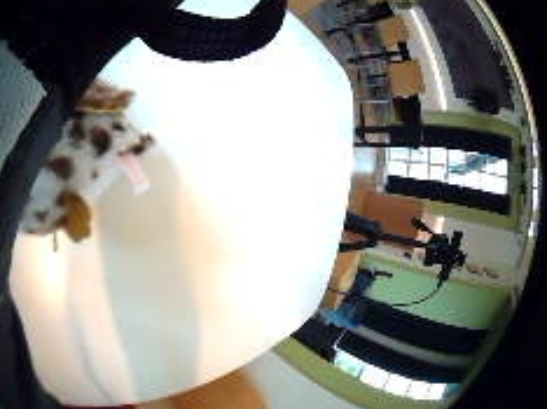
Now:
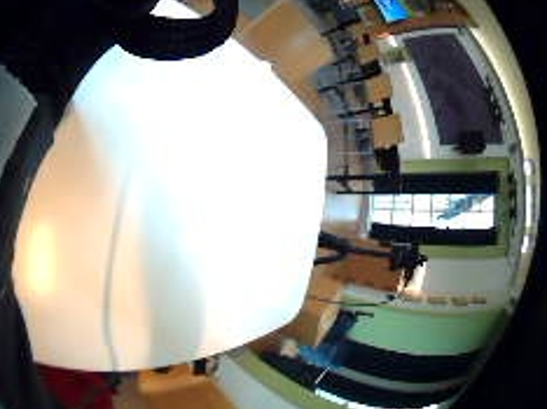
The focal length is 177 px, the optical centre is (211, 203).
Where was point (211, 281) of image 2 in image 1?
[193, 331]
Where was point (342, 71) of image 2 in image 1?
[348, 12]
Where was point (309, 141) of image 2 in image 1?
[334, 87]
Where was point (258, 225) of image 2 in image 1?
[263, 239]
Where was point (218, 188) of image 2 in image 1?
[176, 202]
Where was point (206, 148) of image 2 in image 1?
[134, 127]
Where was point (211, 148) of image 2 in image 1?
[145, 124]
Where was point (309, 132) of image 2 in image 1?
[333, 73]
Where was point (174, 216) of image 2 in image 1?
[99, 274]
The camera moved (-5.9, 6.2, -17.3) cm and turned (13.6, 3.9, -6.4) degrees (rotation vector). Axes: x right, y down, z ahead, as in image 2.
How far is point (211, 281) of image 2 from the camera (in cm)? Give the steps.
Match in image 1: (193, 331)
Lens distortion: too large to triangulate
Estimated depth ≈ 33.2 cm
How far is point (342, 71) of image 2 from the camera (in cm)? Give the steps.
Match in image 1: (348, 12)
Lens distortion: too large to triangulate
Estimated depth ≈ 205.6 cm
